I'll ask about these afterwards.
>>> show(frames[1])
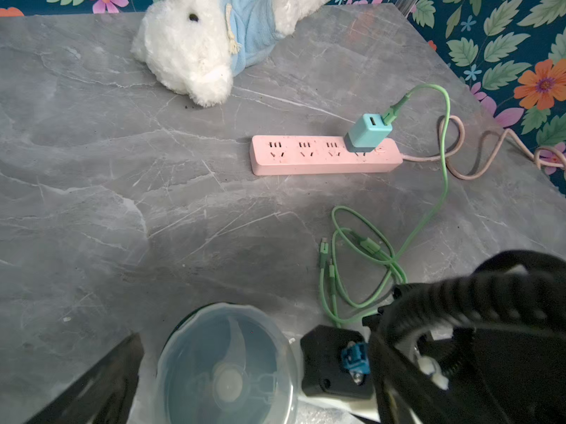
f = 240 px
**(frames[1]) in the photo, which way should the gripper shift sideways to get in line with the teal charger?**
right

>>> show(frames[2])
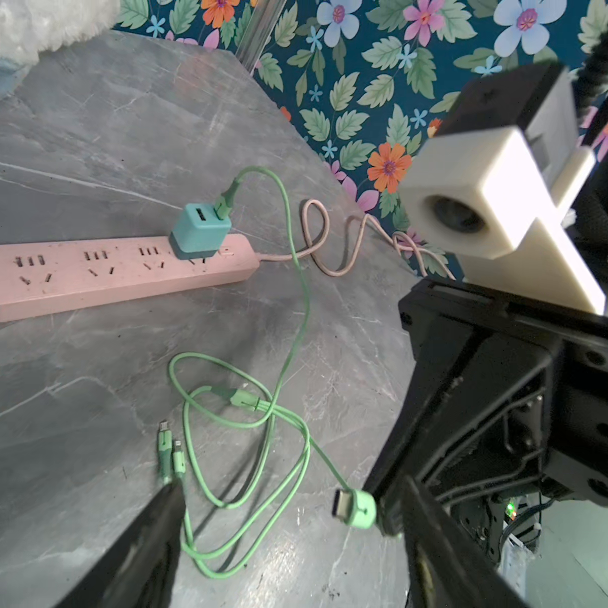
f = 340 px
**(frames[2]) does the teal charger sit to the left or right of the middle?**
left

